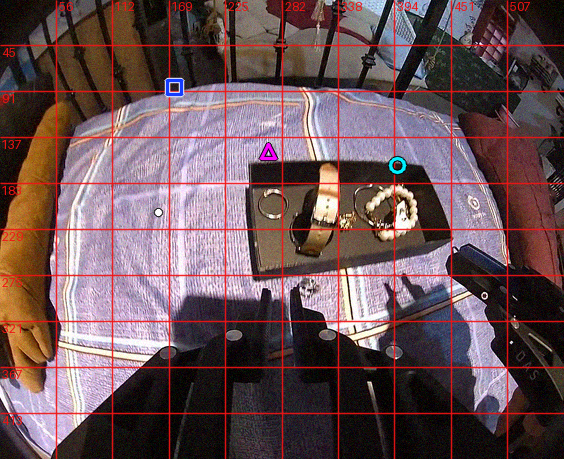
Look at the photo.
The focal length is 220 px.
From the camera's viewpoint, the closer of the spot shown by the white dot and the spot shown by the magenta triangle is the spot shown by the white dot.
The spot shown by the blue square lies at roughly 87.8 centimetres from the camera.
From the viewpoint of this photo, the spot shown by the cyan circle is 19.9 centimetres away.
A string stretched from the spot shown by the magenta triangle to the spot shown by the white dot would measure 13.7 centimetres.
